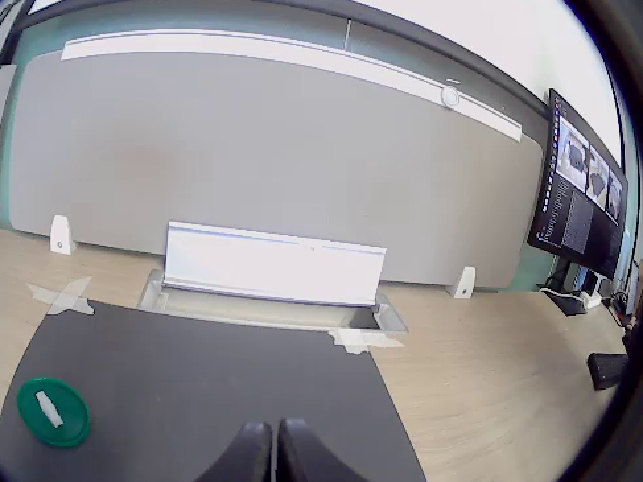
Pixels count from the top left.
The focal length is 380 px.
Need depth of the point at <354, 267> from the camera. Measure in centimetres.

Looks like 54.6 cm.

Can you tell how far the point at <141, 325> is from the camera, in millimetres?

Roughly 367 mm.

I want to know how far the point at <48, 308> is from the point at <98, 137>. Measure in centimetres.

It's about 25.0 cm.

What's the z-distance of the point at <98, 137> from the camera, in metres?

Depth: 0.419 m.

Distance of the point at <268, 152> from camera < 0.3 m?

No.

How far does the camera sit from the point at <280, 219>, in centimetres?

51.6 cm, roughly.

